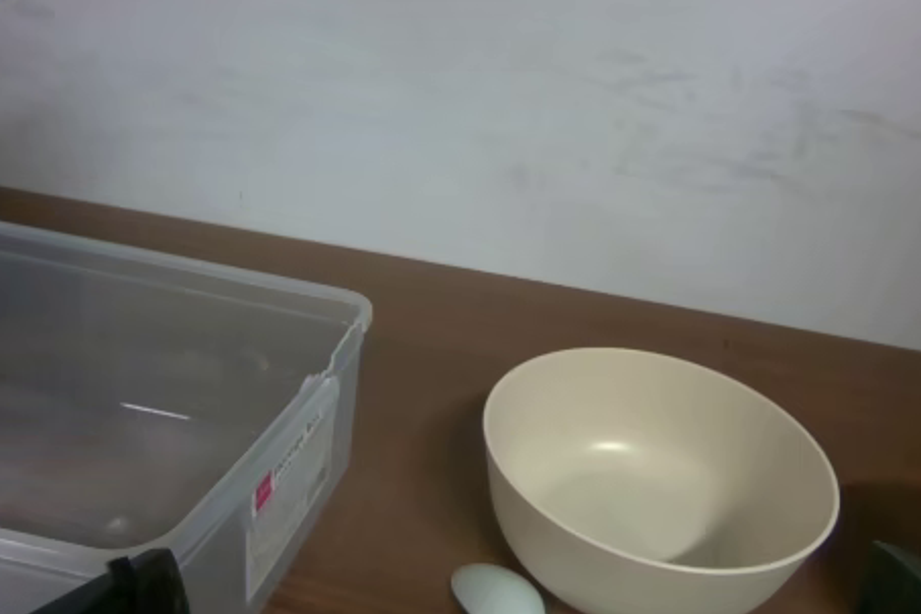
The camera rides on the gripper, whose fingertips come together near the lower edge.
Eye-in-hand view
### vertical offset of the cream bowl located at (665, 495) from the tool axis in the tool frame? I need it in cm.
Down by 16.4 cm.

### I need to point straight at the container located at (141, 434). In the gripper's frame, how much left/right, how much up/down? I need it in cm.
Left by 20.5 cm / down by 12.8 cm.

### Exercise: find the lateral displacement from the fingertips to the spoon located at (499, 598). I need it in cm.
Left by 0.3 cm.

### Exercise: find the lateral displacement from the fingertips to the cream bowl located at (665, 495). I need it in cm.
Right by 9.0 cm.

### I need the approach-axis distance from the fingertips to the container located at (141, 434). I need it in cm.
24.0 cm.

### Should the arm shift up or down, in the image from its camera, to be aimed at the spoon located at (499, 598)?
Down.

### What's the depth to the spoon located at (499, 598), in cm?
29.3 cm.

